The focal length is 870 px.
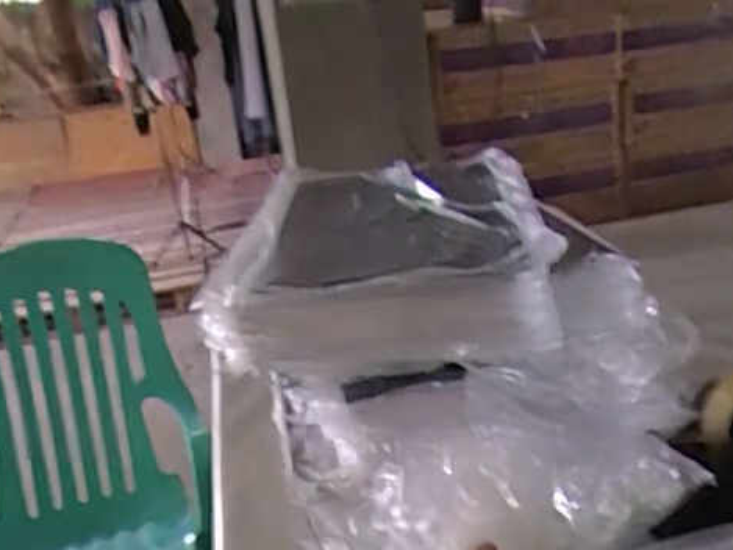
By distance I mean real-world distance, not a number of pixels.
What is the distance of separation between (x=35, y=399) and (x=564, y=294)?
5.377ft

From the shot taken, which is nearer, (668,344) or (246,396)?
(668,344)

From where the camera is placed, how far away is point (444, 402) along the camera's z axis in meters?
0.82

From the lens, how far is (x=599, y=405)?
29.86 inches

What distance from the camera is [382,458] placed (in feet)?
2.52

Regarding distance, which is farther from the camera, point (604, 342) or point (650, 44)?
point (650, 44)

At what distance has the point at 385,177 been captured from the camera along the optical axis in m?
1.09

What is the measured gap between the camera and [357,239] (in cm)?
93.5

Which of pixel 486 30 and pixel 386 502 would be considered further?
pixel 486 30

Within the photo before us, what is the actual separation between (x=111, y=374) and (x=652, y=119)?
1.54m

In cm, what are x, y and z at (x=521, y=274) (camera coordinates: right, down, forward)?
(13.3, -0.1, 74.2)

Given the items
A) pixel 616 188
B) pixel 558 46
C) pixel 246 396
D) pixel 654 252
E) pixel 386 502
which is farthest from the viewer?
pixel 616 188

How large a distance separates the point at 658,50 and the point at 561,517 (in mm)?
1484

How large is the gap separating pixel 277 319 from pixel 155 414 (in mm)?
1621

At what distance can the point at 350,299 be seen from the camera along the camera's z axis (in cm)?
77.1

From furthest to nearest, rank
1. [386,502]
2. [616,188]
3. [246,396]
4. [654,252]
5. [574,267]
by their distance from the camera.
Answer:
[616,188], [654,252], [246,396], [574,267], [386,502]

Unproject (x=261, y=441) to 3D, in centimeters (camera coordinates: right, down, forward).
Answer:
(-13.7, 21.9, 114.7)

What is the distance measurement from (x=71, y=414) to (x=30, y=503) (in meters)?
0.25

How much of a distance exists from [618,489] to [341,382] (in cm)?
28.0

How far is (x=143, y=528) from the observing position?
2.05 m

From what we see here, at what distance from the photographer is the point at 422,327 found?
792 millimetres

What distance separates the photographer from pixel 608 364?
0.74 m

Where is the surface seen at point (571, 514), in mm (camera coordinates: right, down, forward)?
(158, 185, 666)
